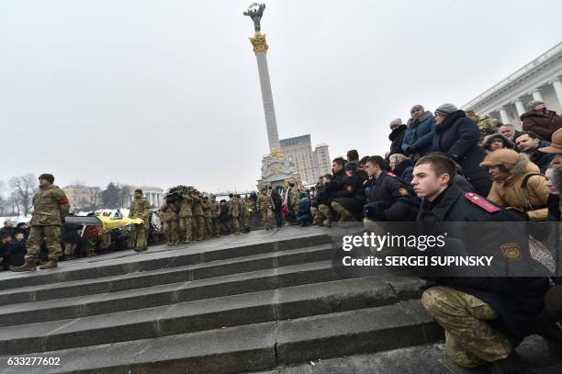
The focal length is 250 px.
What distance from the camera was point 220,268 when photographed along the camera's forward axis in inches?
163

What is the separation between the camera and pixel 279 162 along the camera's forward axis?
3281cm

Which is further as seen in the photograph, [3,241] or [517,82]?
[517,82]

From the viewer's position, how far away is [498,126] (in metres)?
5.63

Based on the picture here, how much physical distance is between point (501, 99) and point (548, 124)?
4467 centimetres

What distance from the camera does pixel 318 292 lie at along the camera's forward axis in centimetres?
321

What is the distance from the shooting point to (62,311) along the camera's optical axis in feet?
12.6

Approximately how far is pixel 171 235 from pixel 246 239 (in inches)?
132

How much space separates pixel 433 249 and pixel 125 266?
16.6 ft

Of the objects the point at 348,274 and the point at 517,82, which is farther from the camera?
the point at 517,82

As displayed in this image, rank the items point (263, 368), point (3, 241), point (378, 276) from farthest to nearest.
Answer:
point (3, 241), point (378, 276), point (263, 368)

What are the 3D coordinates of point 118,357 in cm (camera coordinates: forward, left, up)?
(278, 181, -191)

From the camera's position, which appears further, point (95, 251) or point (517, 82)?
point (517, 82)

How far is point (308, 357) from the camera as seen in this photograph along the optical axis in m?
2.49

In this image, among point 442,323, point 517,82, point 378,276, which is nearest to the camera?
point 442,323

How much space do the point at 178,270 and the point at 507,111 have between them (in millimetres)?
49064

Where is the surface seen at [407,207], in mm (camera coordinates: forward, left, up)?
(3160, -1608, -257)

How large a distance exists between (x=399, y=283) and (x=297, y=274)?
1.35 metres

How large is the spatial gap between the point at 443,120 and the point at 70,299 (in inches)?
273

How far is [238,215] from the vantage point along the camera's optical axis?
11.1 m

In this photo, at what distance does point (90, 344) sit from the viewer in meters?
3.21

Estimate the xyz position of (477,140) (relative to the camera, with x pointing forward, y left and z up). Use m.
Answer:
(3.74, -2.96, 0.71)

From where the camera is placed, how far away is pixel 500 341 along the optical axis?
1.89m
